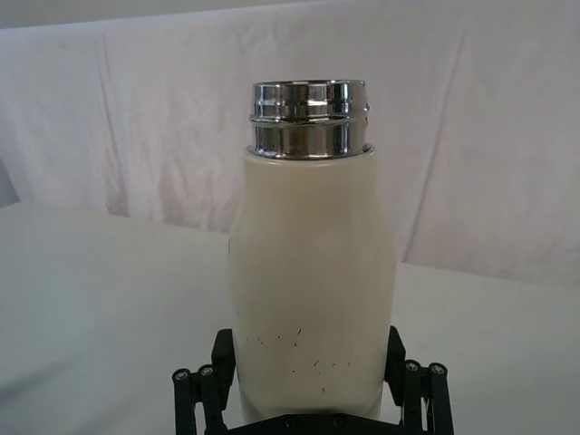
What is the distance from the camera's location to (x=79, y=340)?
1.109 feet

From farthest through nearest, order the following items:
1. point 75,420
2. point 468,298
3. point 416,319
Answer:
point 468,298 → point 416,319 → point 75,420

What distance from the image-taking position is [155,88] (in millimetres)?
570

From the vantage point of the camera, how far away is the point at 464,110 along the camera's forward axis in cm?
41.2

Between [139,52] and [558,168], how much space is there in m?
0.60

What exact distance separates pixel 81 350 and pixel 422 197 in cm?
41.8

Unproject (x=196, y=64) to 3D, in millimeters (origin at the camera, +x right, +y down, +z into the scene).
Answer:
(-145, -236, 528)

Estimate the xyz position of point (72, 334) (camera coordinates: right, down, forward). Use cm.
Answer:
(-21.6, 10.9, 34.5)

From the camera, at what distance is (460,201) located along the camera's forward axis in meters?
0.45

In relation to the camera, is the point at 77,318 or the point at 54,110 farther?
the point at 54,110

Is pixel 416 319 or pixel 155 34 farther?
pixel 155 34

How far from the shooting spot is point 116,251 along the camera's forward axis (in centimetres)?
50.6

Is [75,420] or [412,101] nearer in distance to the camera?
[75,420]

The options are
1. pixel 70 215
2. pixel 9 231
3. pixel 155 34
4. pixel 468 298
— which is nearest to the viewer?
pixel 468 298

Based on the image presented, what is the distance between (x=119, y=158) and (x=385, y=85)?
1.606 ft

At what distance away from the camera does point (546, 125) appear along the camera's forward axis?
0.39m

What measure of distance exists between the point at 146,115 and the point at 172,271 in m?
0.30

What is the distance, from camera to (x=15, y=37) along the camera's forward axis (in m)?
0.64

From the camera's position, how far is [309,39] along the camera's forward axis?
1.484 ft

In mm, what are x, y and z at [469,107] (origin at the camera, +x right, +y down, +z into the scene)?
(204, -134, 409)

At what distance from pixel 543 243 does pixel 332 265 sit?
43.7 centimetres

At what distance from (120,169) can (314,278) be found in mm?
651

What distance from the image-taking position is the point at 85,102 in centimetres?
63.4
